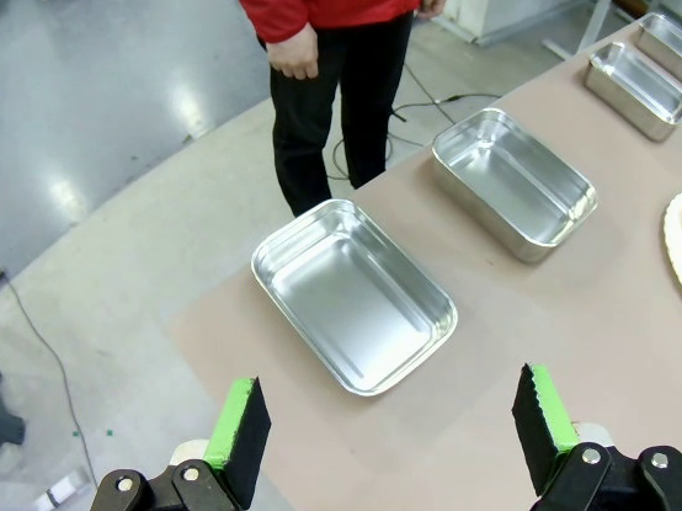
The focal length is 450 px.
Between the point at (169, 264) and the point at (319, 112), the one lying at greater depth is the point at (169, 264).
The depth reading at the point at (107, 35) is 2.24 m.
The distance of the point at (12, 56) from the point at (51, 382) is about 2.44 m.
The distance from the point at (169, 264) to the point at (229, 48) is 1.23 m.
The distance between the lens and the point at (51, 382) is 1.30 m.
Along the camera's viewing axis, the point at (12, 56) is 2.29 m out.
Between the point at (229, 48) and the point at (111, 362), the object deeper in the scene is the point at (229, 48).
